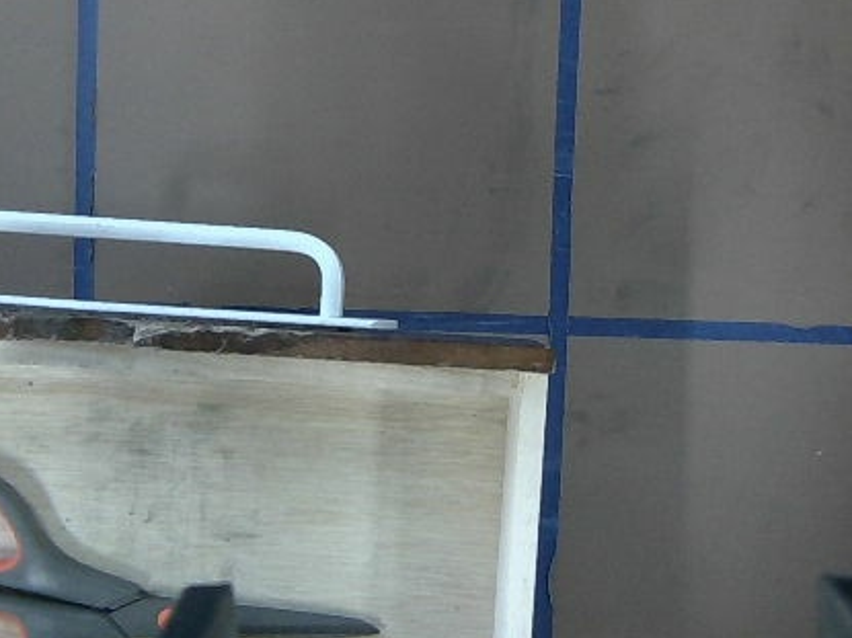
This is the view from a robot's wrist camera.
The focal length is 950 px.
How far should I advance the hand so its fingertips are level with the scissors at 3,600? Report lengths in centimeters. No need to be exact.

20 cm forward.

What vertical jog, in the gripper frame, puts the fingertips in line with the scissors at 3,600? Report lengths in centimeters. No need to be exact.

10 cm down.

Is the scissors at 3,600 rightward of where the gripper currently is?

no

